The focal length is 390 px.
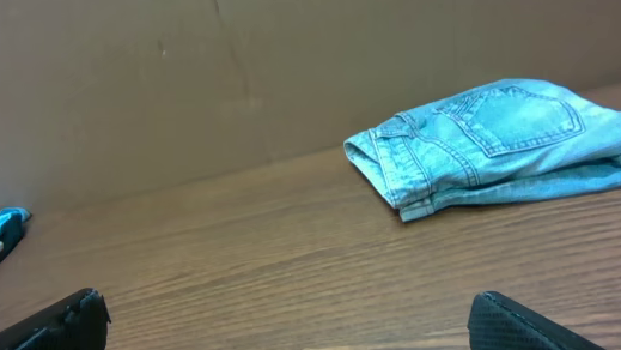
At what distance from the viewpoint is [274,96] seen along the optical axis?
59.5 centimetres

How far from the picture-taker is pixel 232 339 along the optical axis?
337 mm

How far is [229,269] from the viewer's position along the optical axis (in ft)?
1.398

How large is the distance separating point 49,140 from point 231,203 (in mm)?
352

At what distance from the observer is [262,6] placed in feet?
1.731

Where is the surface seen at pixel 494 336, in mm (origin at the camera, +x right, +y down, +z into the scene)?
(40, 35, 87)

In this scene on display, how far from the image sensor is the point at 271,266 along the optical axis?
412 millimetres

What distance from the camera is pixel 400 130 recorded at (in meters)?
0.501

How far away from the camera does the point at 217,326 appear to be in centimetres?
35.6

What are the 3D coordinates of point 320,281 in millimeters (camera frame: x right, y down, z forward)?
(8, 102, 375)

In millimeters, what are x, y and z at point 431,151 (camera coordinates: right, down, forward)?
(129, -25, 425)

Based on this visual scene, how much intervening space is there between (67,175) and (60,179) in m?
0.018

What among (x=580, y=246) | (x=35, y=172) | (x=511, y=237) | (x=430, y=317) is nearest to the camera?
(x=430, y=317)

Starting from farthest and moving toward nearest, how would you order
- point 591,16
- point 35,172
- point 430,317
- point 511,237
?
point 35,172
point 591,16
point 511,237
point 430,317

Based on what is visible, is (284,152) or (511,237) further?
(284,152)

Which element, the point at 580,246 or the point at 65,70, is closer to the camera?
the point at 580,246

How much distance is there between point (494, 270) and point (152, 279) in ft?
1.177

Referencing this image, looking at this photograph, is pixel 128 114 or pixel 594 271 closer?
pixel 594 271

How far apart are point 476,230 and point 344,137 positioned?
11.54 inches

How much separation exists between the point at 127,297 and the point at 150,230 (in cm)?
14.3

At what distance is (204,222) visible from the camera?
534mm

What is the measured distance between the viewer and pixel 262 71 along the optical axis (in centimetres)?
57.5

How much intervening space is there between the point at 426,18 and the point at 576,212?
12.35 inches
